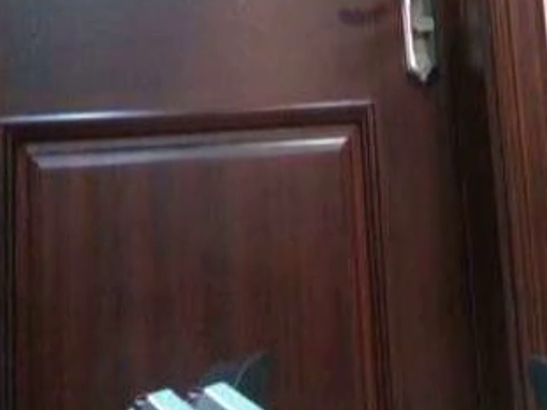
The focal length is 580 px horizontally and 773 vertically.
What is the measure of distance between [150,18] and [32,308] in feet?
0.98

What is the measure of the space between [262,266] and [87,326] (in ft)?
0.69

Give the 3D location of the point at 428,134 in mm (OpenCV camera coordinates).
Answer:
(212, -72, 755)

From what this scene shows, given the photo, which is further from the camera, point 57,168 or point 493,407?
point 57,168

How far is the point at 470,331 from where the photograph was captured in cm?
72.3

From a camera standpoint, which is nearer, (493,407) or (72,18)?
(493,407)

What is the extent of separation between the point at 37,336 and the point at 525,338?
56.3 centimetres

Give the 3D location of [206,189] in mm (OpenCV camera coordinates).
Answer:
(-80, -16, 740)

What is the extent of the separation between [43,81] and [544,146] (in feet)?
2.00

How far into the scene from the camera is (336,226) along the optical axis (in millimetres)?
741

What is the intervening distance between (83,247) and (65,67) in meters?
0.17

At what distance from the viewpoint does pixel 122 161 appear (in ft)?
2.43

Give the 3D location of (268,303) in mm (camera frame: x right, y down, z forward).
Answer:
(-3, 92, 729)

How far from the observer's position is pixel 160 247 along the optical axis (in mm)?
732

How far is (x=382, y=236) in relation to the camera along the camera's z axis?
741mm

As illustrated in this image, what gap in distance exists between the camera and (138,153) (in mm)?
742

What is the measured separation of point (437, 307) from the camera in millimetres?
734

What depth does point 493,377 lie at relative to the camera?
2.214 feet

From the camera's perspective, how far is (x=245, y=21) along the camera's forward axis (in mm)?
763

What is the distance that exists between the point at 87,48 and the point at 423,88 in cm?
43.4
